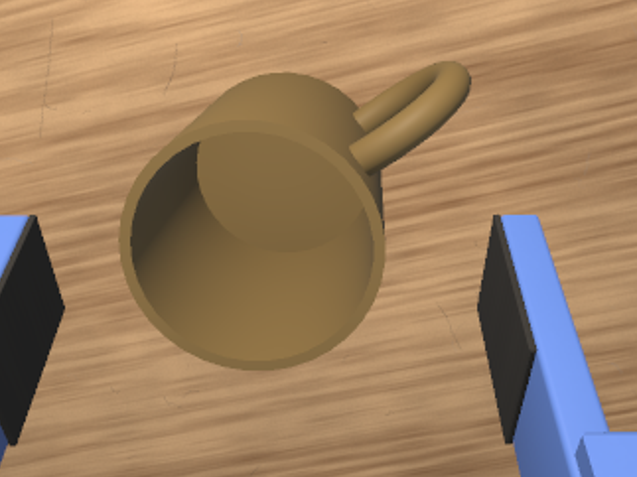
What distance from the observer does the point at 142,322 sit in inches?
11.66

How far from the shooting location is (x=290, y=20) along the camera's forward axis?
0.826 feet

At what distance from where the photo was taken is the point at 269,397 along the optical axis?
30.4cm

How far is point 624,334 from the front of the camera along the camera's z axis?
0.285 meters

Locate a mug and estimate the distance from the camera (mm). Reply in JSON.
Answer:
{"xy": [275, 215], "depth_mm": 273}
